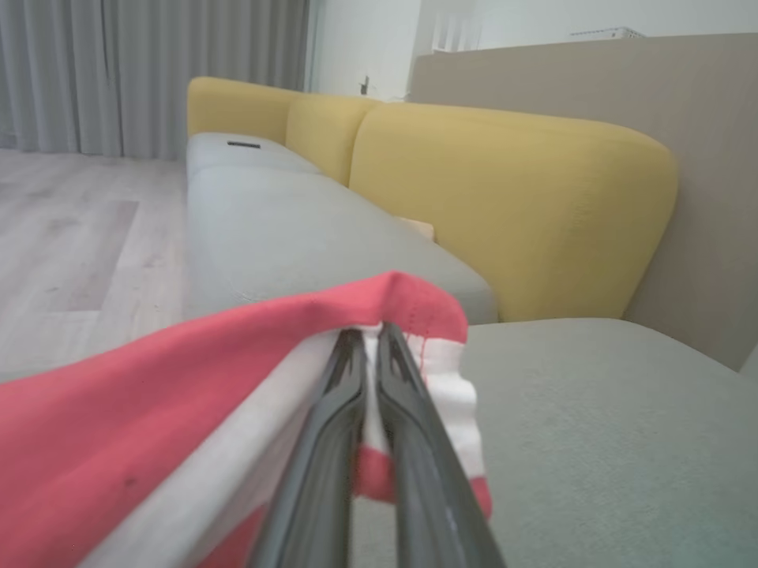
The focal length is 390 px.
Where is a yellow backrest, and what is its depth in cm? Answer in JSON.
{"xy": [542, 192], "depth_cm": 75.2}
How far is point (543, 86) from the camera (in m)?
1.101
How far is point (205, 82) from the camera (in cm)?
240.3
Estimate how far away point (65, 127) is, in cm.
281.4
